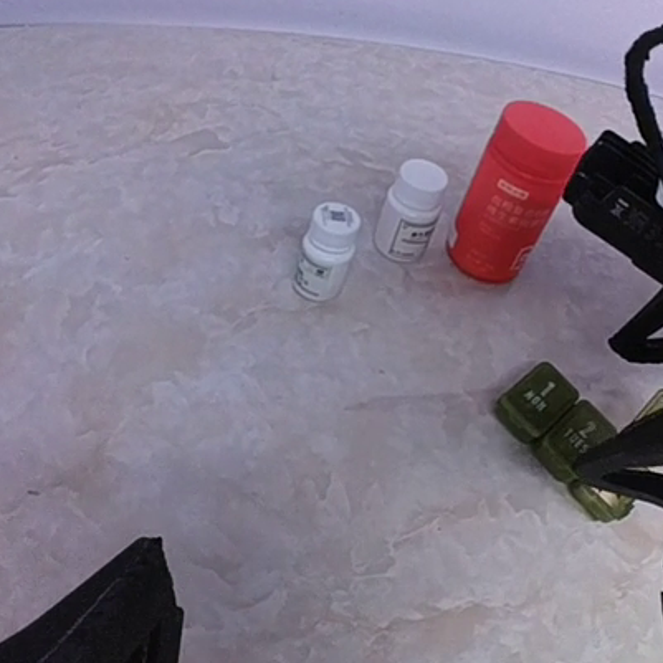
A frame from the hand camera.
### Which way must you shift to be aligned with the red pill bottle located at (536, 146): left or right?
right

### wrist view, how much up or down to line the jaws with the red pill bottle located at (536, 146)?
up: 2.1cm

